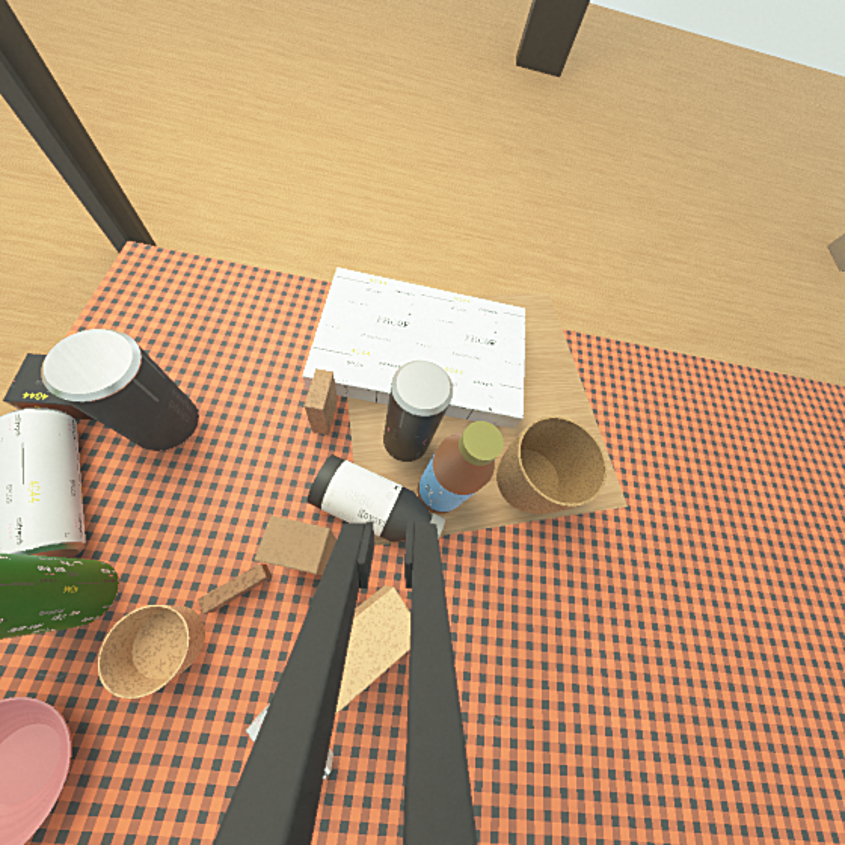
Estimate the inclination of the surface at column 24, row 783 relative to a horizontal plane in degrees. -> 0 degrees
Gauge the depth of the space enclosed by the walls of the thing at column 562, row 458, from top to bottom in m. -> 0.078 m
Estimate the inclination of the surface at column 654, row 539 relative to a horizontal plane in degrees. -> 0 degrees
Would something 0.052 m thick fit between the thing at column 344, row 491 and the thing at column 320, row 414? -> no
